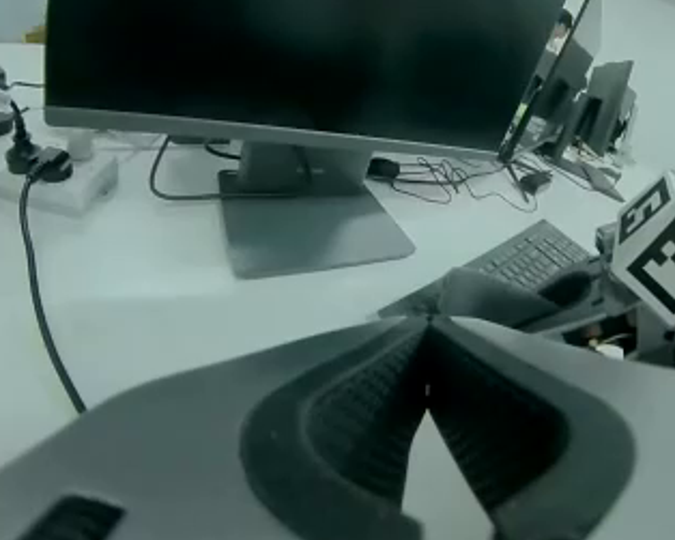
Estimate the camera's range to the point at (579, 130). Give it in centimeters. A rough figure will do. The depth is 91 centimeters.
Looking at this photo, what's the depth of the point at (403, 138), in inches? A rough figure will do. About 14 inches from the camera.
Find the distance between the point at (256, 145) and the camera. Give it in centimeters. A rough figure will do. 36 centimeters, roughly.
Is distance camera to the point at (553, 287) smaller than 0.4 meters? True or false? true
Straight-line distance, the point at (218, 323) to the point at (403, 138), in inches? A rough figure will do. Straight line: 11 inches.
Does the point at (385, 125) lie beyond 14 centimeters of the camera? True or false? true
